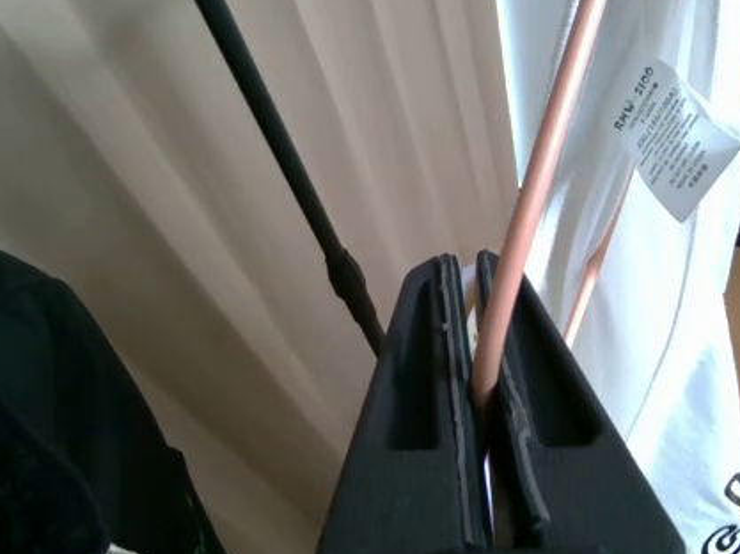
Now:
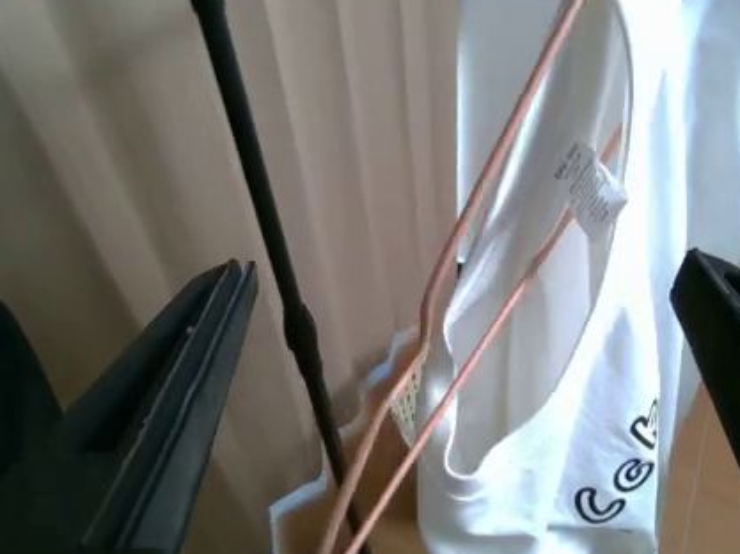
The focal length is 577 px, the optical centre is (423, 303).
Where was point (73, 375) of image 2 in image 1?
[147, 342]
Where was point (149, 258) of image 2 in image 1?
[199, 220]
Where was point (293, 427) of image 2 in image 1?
[369, 371]
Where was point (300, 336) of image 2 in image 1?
[347, 283]
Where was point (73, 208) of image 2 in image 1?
[116, 180]
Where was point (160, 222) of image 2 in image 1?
[204, 183]
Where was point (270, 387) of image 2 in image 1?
[340, 336]
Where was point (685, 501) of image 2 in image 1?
out of view
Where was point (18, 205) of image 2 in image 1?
[63, 183]
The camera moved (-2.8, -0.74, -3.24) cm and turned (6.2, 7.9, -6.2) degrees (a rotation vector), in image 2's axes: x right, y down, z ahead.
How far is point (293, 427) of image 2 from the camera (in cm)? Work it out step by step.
Same point in image 1: (369, 371)
Lens distortion: small
With the camera's turn undone = (369, 371) rotated by (-6.2, -7.9, 6.2) degrees = (275, 427)
Disparity in x = 275 - 293 = -18 px
Pixels from centre = 275 - 423 = -148 px
Depth = (focal length · move right - pixels from centre · move ahead) / disparity = (577 · (-2.8) - (-148) · (-3.24)) / (-18) = (-1615.6 - 479.52) / (-18) = -2095.12 / (-18) = 116.4 cm
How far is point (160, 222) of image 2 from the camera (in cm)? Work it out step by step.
Same point in image 1: (204, 183)
Lens distortion: small
With the camera's turn undone = (204, 183) rotated by (-6.2, -7.9, 6.2) degrees = (125, 213)
Disparity in x = 125 - 160 = -35 px
Pixels from centre = 125 - 423 = -298 px
Depth = (focal length · move right - pixels from centre · move ahead) / disparity = (577 · (-2.8) - (-298) · (-3.24)) / (-35) = (-1615.6 - 965.52) / (-35) = -2581.12 / (-35) = 73.7 cm
